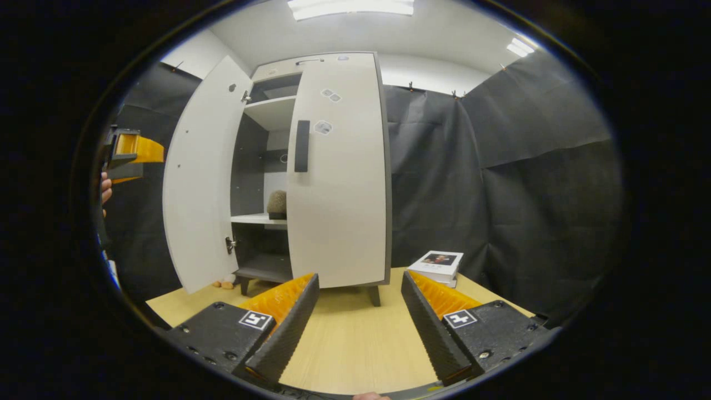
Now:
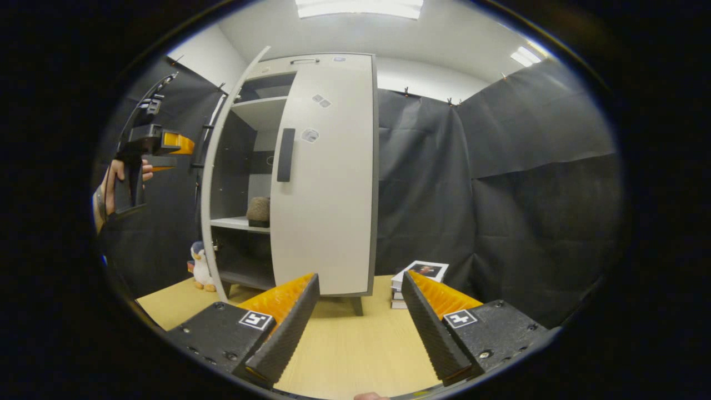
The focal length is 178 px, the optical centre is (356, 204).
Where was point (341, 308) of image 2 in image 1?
[358, 299]
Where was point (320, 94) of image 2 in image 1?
[329, 89]
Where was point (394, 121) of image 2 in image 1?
[402, 115]
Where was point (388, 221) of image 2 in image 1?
[402, 213]
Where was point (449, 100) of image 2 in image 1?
[453, 93]
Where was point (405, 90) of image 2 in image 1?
[410, 85]
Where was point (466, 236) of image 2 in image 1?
[480, 226]
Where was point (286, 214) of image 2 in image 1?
[303, 207]
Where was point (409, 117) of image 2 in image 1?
[415, 111]
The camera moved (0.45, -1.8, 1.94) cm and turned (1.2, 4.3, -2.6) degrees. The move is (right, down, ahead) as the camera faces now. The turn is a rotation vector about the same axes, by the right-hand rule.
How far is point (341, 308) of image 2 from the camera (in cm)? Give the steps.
Same point in image 1: (358, 299)
Lens distortion: too large to triangulate
Depth by eye: about 49.1 cm
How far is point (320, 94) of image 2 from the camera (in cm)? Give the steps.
Same point in image 1: (329, 89)
Lens distortion: too large to triangulate
Depth by eye: about 40.3 cm
